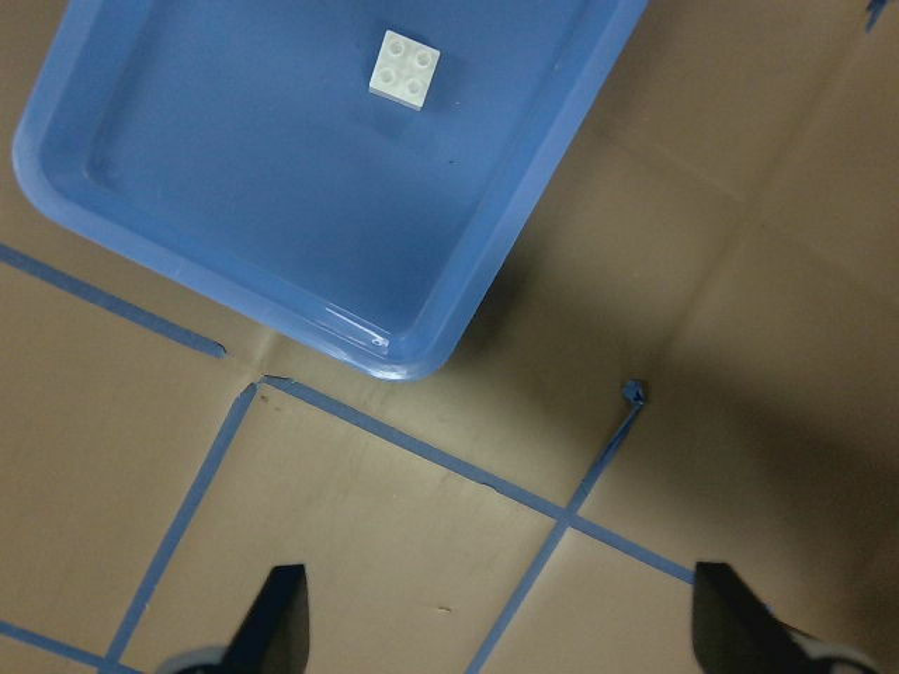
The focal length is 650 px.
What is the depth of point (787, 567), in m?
0.505
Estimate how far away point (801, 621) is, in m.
0.518
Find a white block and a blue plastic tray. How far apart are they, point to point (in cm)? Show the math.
White block: at (408, 62), depth ≈ 37.3 cm
Blue plastic tray: at (207, 136), depth ≈ 38.6 cm
Gap across the image ≈ 12.6 cm
Depth gap = 38.6 - 37.3 = 1.3 cm
Total distance = sqrt(gap across the image^2 + depth gap^2) = sqrt(12.6^2 + 1.3^2) = 12.7 cm
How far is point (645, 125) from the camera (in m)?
0.417
